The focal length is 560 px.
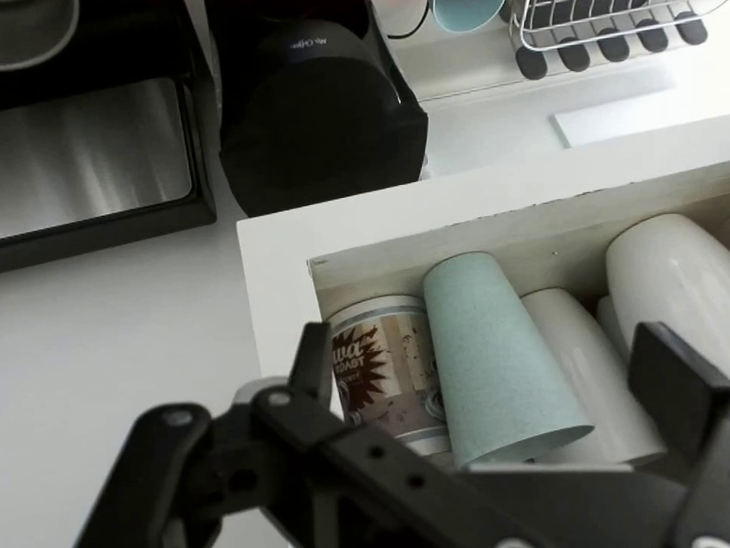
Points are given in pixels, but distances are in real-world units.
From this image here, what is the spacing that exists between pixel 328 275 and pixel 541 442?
17.5 centimetres

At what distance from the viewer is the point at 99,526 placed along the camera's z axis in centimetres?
8.2

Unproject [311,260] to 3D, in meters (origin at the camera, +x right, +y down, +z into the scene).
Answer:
(-0.032, -0.008, 0.337)

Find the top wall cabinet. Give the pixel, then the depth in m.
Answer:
(279, 282), 0.328 m

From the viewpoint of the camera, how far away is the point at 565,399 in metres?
0.324

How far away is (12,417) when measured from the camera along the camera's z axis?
1.980 ft

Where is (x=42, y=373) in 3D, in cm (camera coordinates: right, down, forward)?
(-35.4, 10.9, 62.2)

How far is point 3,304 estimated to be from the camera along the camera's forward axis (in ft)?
2.147

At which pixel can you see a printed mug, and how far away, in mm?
(389, 365), 378 mm

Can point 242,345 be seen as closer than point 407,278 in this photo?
No

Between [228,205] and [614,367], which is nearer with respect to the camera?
[614,367]

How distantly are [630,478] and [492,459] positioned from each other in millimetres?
260

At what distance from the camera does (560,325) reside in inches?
17.45

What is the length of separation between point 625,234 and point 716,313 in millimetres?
83

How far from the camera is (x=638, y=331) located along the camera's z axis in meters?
0.156

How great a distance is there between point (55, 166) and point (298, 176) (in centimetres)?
29.0

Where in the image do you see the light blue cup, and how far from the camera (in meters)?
(503, 358), 0.334 meters

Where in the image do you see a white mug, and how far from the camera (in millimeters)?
[591,380], 415 millimeters

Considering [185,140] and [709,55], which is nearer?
[185,140]

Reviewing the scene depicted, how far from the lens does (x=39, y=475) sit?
578 mm

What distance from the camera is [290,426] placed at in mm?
105
